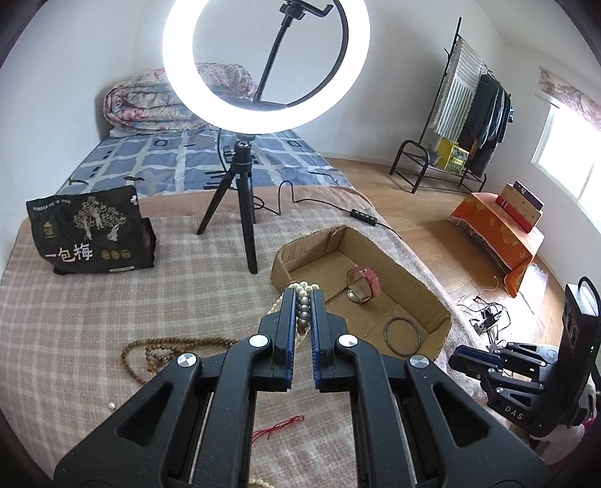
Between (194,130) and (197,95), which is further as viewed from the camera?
(194,130)

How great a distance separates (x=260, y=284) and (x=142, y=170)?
20.75 inches

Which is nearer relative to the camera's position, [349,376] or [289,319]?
[349,376]

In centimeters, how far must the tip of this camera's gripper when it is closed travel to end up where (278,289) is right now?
22.3

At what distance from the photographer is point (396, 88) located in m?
1.582

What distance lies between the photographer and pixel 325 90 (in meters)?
0.269

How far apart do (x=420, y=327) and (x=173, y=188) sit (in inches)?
24.66

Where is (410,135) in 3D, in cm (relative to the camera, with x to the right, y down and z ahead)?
(109.9, -101.4, 197.9)

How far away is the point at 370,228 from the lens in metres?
0.543

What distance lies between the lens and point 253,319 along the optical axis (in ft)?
0.998

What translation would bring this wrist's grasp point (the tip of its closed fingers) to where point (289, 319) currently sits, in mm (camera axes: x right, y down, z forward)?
(-4, 0, -38)

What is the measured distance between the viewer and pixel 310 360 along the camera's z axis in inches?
10.71

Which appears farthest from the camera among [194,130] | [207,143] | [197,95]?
[194,130]

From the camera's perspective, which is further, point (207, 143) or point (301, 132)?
point (301, 132)

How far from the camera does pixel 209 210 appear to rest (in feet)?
1.245

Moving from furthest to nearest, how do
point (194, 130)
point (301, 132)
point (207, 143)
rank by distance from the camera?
point (301, 132) > point (194, 130) > point (207, 143)

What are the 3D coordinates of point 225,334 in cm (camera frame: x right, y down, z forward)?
(-10.0, 12.9, 27.6)

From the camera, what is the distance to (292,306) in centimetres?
10.5

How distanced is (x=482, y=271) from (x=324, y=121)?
1559mm

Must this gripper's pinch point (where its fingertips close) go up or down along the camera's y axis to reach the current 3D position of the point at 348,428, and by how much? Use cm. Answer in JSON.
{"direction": "down", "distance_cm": 19.7}

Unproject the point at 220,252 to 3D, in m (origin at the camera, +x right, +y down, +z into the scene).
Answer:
(-0.140, 0.027, 0.385)

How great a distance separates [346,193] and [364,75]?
4.628ft

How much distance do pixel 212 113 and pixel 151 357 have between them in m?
0.306

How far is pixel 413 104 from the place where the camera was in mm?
1730

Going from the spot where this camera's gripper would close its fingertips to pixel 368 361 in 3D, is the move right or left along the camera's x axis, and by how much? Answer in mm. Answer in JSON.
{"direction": "right", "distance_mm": 22}

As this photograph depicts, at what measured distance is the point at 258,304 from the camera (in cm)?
32.3

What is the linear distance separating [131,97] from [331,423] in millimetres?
1195
